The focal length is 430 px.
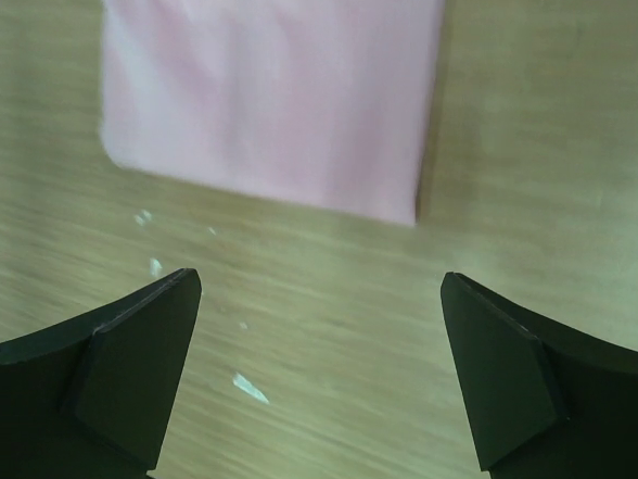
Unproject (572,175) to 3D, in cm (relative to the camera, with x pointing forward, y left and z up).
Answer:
(21.9, -13.3, 3.4)

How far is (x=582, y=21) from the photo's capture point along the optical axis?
0.20 meters

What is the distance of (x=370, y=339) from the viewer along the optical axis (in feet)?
0.95

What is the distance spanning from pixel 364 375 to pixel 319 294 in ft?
0.21

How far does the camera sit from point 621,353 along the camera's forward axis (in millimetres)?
81

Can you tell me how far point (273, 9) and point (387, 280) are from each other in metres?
0.18

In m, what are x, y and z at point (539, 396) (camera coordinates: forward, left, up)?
(0.083, -0.043, -0.031)

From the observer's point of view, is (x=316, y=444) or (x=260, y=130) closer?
(x=260, y=130)

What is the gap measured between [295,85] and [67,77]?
21.8 cm

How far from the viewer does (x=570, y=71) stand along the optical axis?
0.21 meters

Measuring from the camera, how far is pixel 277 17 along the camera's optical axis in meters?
0.26

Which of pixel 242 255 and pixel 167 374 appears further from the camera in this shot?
pixel 242 255

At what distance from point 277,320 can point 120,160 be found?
17.4 cm

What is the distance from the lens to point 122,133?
0.32 metres

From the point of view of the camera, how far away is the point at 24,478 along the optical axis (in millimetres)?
72

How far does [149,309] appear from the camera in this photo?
0.11 metres

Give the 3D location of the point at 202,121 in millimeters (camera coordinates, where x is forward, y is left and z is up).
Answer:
(276, 76, 77)

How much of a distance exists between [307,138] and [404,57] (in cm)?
7.2

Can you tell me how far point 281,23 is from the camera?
257mm

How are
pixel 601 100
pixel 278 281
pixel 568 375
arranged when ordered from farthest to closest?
pixel 278 281, pixel 601 100, pixel 568 375

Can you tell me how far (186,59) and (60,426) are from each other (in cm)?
25.1

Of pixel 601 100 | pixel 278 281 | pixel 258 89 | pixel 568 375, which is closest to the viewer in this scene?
pixel 568 375

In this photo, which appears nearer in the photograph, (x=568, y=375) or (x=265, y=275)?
(x=568, y=375)
